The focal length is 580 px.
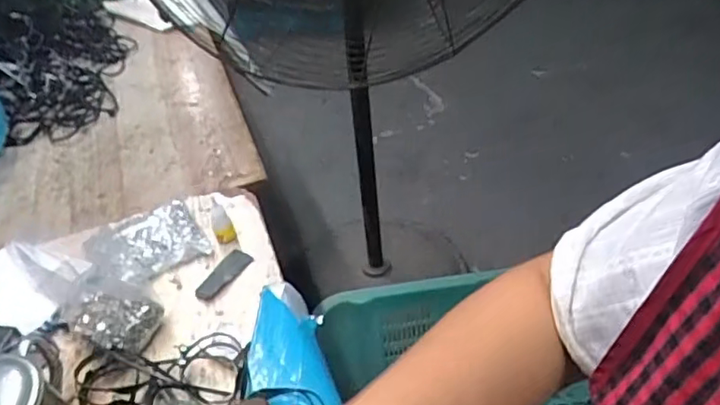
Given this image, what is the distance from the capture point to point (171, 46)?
7.286 ft

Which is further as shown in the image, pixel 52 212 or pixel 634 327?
pixel 52 212

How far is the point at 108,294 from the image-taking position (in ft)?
1.998

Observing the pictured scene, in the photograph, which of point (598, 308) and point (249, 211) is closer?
point (598, 308)

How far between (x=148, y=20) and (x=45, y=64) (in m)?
0.722

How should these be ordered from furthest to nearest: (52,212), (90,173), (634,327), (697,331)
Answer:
(90,173) → (52,212) → (634,327) → (697,331)

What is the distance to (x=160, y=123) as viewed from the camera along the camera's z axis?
1431 millimetres

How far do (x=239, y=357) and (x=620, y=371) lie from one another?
0.376 meters

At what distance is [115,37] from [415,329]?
1645 millimetres

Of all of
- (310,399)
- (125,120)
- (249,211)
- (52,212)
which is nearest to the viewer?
(310,399)

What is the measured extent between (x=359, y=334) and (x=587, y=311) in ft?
4.139

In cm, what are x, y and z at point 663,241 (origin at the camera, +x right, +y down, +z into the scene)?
(14.9, 1.9, 28.8)

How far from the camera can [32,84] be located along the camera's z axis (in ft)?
4.862

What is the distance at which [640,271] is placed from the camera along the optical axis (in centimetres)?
29.4

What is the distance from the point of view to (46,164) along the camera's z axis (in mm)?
1147

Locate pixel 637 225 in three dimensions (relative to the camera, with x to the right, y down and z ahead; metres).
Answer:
(0.147, 0.012, 0.309)

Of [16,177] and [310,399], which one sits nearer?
[310,399]

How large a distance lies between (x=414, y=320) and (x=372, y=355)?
0.149 metres

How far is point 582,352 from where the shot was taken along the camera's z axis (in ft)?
1.103

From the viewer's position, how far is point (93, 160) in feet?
3.787

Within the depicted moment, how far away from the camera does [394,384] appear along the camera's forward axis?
30.1cm

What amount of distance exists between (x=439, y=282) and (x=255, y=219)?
0.803m

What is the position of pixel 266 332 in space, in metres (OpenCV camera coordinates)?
(-0.096, 0.133, 0.596)
